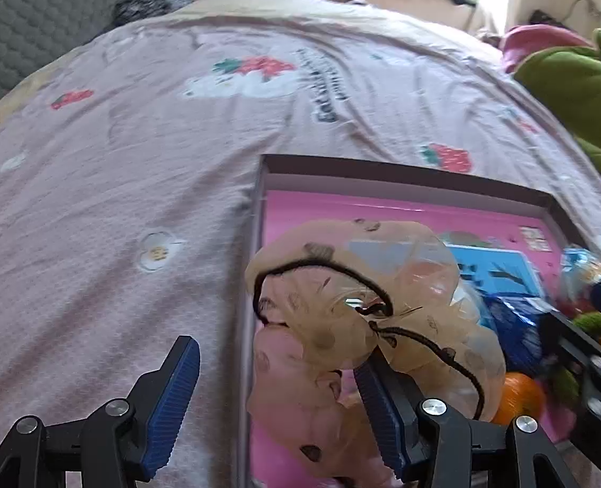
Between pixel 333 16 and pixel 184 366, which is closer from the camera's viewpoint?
pixel 184 366

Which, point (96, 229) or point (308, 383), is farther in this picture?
point (96, 229)

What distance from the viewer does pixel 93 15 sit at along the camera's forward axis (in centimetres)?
66.4

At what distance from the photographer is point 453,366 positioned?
91 millimetres

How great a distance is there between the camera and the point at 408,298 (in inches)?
3.96

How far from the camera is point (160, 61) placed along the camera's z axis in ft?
1.39

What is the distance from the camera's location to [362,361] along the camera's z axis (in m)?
0.10

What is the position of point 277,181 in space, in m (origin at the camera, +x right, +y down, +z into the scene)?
(-0.018, -0.048, 0.251)

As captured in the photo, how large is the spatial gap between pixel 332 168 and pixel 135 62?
0.41 metres

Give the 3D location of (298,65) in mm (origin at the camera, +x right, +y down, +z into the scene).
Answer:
(0, -267, 438)

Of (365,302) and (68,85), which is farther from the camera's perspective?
(68,85)

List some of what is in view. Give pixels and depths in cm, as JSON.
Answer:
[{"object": "sheer beige hair scrunchie", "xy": [364, 318], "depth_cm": 9.4}]

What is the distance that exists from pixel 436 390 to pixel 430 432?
0.03m

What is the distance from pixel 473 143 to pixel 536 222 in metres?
0.14

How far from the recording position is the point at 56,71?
0.41 meters

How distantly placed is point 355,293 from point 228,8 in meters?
1.13

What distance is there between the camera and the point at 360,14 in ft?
3.19

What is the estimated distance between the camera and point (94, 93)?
345mm
